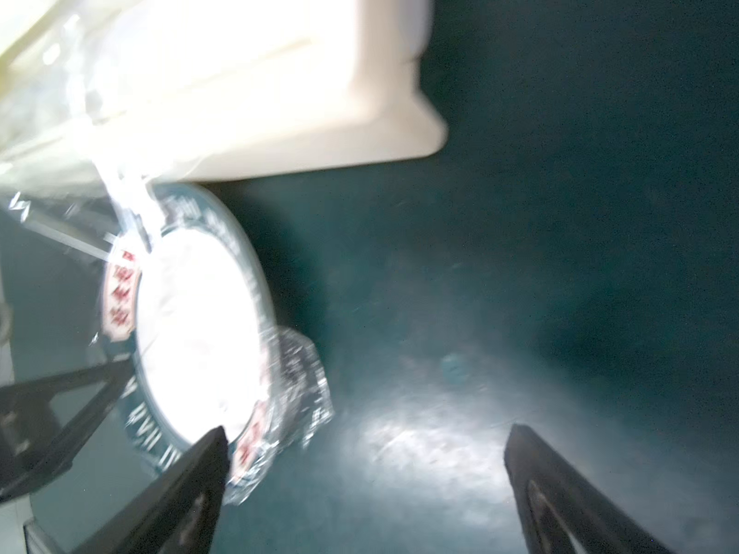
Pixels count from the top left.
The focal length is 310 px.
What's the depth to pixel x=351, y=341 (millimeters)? 165 mm
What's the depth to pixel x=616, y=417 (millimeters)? 115 mm
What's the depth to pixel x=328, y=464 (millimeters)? 179 mm
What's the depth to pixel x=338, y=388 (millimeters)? 172 mm
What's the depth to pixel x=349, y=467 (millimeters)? 172 mm
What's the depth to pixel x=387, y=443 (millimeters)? 160 mm
